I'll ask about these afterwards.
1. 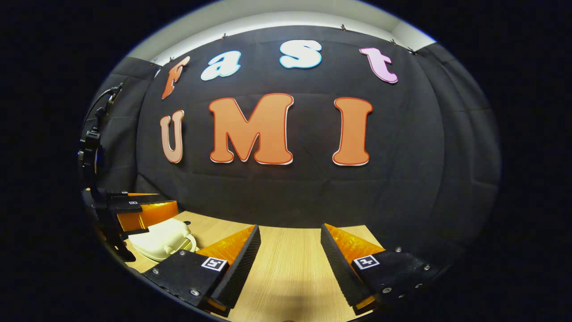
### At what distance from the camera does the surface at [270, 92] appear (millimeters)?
444 millimeters from the camera.

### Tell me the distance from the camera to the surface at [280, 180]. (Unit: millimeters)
Around 531 millimeters.

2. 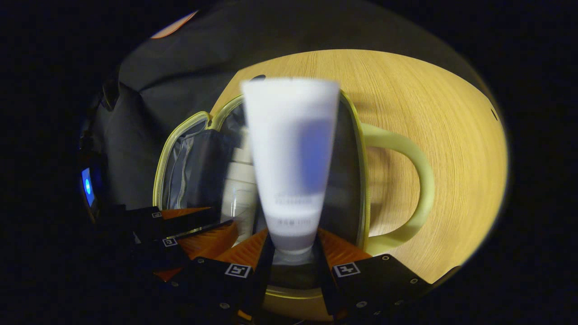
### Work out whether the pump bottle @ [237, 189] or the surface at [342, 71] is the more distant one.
It's the surface at [342, 71].

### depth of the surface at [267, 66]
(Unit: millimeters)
Looks like 321 millimeters.

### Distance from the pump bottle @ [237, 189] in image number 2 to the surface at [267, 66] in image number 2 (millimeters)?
I get 391 millimeters.

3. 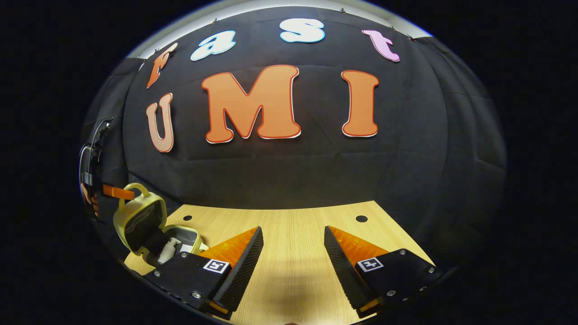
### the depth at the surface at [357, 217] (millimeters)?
The camera is 529 millimeters from the surface at [357, 217].

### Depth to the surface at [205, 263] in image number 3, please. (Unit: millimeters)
61 millimeters, roughly.

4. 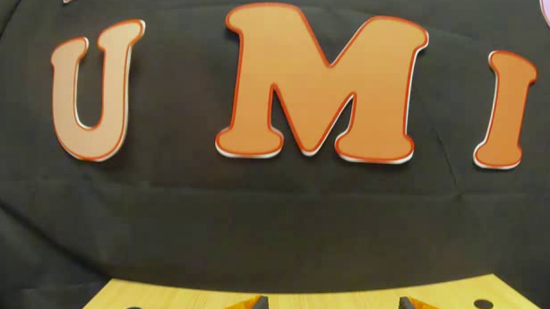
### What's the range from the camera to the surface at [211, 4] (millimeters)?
Around 440 millimeters.

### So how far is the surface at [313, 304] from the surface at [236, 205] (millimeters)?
Best guess: 317 millimeters.

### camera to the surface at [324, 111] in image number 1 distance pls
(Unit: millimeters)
It's 441 millimeters away.

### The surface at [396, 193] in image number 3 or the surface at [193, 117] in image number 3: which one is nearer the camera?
Going with the surface at [193, 117] in image number 3.

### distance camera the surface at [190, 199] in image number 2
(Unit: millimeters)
The depth is 151 millimeters.

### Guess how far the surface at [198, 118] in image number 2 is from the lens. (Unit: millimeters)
About 228 millimeters from the camera.

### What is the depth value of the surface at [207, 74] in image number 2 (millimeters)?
Looks like 329 millimeters.

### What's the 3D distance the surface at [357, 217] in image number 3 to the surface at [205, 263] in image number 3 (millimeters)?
Estimated: 603 millimeters.

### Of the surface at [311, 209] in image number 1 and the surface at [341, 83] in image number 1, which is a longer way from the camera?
That would be the surface at [311, 209] in image number 1.

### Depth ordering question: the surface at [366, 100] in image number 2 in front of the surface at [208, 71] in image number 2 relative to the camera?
Yes.

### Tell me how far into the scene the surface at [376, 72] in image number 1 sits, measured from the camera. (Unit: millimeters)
Depth: 367 millimeters.

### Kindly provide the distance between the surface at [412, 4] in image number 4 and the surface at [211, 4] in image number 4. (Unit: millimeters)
Looks like 365 millimeters.

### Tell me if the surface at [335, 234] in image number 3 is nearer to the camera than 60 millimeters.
No.

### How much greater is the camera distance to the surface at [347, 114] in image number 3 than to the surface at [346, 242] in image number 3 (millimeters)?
My estimate is 319 millimeters.

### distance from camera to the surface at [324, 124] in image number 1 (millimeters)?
It's about 454 millimeters away.

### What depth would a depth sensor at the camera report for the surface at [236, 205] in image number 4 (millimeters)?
551 millimeters from the camera.

